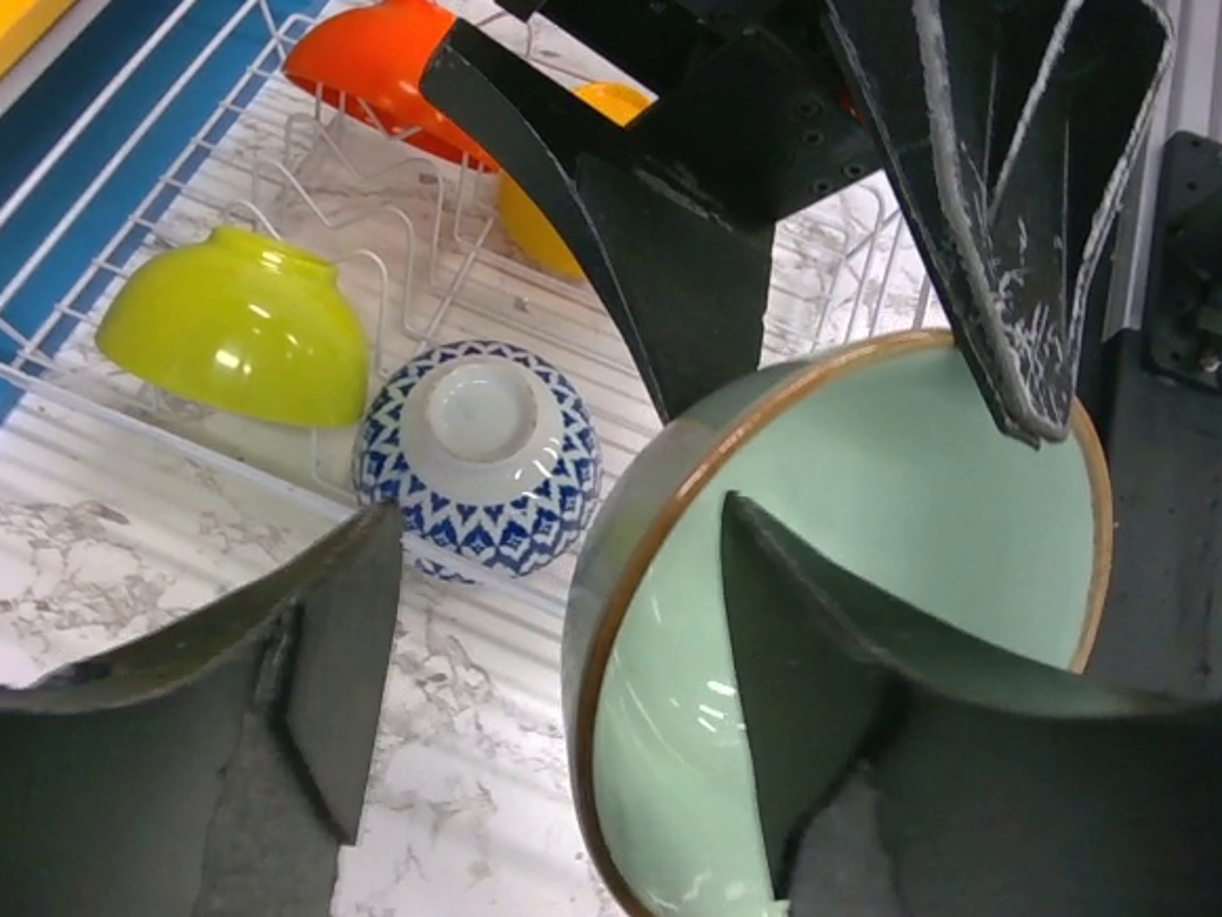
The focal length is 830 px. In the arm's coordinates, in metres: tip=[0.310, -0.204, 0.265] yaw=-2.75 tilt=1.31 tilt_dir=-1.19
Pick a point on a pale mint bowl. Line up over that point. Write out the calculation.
Pale mint bowl: at (873, 449)
Where the gripper would land: (536, 687)
Error right in the picture ~ 0.060 m
Error up in the picture ~ 0.015 m
Picture right, in the arm's axes = (cos(yaw), sin(yaw)) = (cos(-2.75), sin(-2.75)) = (-0.924, -0.382)
Picture up, in the arm's axes = (-sin(yaw), cos(yaw)) = (0.382, -0.924)
Move = error right * picture right + error up * picture up = 0.060 * (-0.924, -0.382) + 0.015 * (0.382, -0.924) = (-0.050, -0.037) m
New position = tip + move = (0.310, -0.204) + (-0.050, -0.037) = (0.260, -0.241) m
Distance to move = sqrt((-0.050)**2 + (-0.037)**2) = 0.062 m
Lined up before moving (within 0.02 m)? 0.062 >= 0.02, so no
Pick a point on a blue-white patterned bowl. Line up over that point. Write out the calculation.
Blue-white patterned bowl: at (480, 442)
Where the gripper would land: (536, 687)
Error right in the picture ~ -0.026 m
Error up in the picture ~ 0.086 m
Picture right, in the arm's axes = (cos(yaw), sin(yaw)) = (cos(-2.75), sin(-2.75)) = (-0.924, -0.382)
Picture up, in the arm's axes = (-sin(yaw), cos(yaw)) = (0.382, -0.924)
Move = error right * picture right + error up * picture up = -0.026 * (-0.924, -0.382) + 0.086 * (0.382, -0.924) = (0.057, -0.070) m
New position = tip + move = (0.310, -0.204) + (0.057, -0.070) = (0.367, -0.274) m
Distance to move = sqrt(0.057**2 + (-0.070)**2) = 0.090 m
Lined up before moving (within 0.02 m)? 0.090 >= 0.02, so no
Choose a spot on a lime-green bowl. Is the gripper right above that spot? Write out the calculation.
Lime-green bowl: at (236, 322)
Where the gripper would land: (536, 687)
Error right in the picture ~ -0.118 m
Error up in the picture ~ 0.118 m
Picture right, in the arm's axes = (cos(yaw), sin(yaw)) = (cos(-2.75), sin(-2.75)) = (-0.924, -0.382)
Picture up, in the arm's axes = (-sin(yaw), cos(yaw)) = (0.382, -0.924)
Move = error right * picture right + error up * picture up = -0.118 * (-0.924, -0.382) + 0.118 * (0.382, -0.924) = (0.154, -0.064) m
New position = tip + move = (0.310, -0.204) + (0.154, -0.064) = (0.464, -0.268) m
Distance to move = sqrt(0.154**2 + (-0.064)**2) = 0.167 m
Lined up (within 0.02 m)? 0.167 >= 0.02, so no
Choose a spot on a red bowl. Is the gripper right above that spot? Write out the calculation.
Red bowl: at (369, 53)
Where the gripper would land: (536, 687)
Error right in the picture ~ -0.080 m
Error up in the picture ~ 0.248 m
Picture right, in the arm's axes = (cos(yaw), sin(yaw)) = (cos(-2.75), sin(-2.75)) = (-0.924, -0.382)
Picture up, in the arm's axes = (-sin(yaw), cos(yaw)) = (0.382, -0.924)
Move = error right * picture right + error up * picture up = -0.080 * (-0.924, -0.382) + 0.248 * (0.382, -0.924) = (0.169, -0.199) m
New position = tip + move = (0.310, -0.204) + (0.169, -0.199) = (0.479, -0.403) m
Distance to move = sqrt(0.169**2 + (-0.199)**2) = 0.261 m
Lined up (within 0.02 m)? 0.261 >= 0.02, so no
